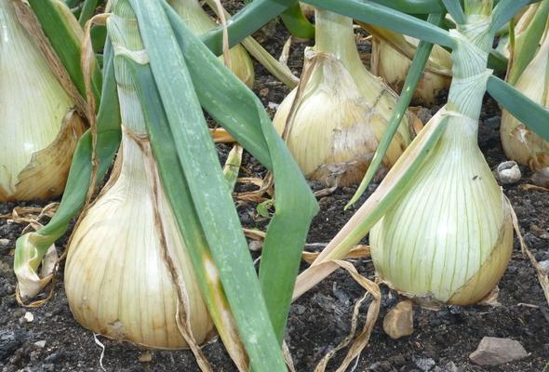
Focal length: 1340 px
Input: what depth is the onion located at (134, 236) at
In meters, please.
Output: 0.824
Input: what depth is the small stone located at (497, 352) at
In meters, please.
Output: 0.846
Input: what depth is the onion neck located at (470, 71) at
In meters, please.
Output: 0.841
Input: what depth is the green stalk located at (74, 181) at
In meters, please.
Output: 0.877
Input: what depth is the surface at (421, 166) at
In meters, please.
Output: 0.862
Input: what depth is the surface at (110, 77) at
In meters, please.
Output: 0.806
